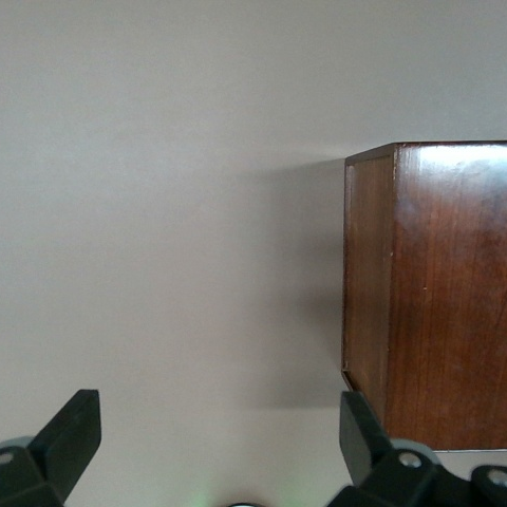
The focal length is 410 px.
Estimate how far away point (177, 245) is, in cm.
63.9
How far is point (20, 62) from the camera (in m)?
0.59
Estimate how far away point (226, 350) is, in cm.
66.6
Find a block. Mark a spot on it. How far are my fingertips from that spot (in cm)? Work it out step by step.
Where the fingertips would meet: pixel (219, 412), depth ≈ 16.4 cm
Block: pixel (461, 290), depth ≈ 43.1 cm
Ahead = object depth - fingertip depth = 43.1 - 16.4 = 26.7 cm
Right of the fingertips ≈ 23.9 cm
Down from the fingertips ≈ -2.7 cm
Distance = sqrt(ahead^2 + right^2 + down^2) = sqrt(26.7^2 + 23.9^2 + (-2.7)^2) = 35.9 cm
